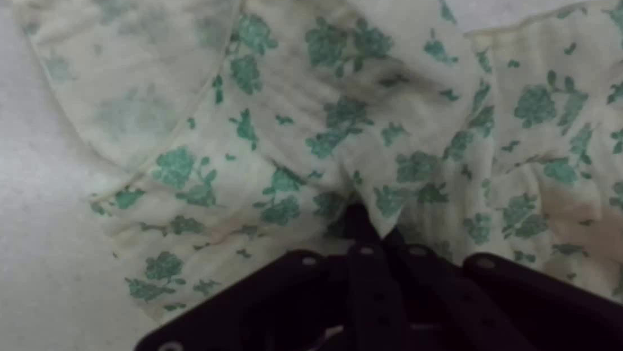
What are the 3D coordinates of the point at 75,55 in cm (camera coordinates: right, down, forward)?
(-8.0, -4.1, 13.8)

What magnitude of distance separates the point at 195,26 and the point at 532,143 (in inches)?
4.98

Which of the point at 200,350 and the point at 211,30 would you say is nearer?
the point at 200,350

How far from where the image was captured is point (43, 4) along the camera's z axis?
0.130m

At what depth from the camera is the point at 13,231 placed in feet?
0.535

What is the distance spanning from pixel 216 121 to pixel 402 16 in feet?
0.238

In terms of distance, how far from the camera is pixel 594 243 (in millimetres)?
165

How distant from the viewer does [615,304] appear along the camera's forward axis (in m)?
0.105

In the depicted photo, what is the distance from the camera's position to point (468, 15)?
0.143 metres

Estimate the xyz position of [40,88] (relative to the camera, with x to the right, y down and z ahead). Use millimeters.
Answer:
(-94, -30, 141)

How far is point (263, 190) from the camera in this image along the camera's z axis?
0.154 metres

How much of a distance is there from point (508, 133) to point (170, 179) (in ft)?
0.408

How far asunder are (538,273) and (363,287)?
5.4 centimetres

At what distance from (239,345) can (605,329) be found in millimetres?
84

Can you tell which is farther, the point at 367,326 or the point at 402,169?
the point at 402,169

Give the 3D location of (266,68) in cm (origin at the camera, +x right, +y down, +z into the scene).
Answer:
(-1.5, -3.7, 14.3)

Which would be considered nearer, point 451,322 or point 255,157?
point 451,322

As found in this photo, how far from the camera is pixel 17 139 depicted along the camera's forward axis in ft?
0.483

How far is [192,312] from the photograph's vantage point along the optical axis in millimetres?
95

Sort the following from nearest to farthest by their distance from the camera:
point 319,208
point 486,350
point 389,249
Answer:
point 486,350 → point 389,249 → point 319,208

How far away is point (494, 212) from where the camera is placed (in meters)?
0.161

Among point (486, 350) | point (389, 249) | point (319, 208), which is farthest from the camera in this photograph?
point (319, 208)

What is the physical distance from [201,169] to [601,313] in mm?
125
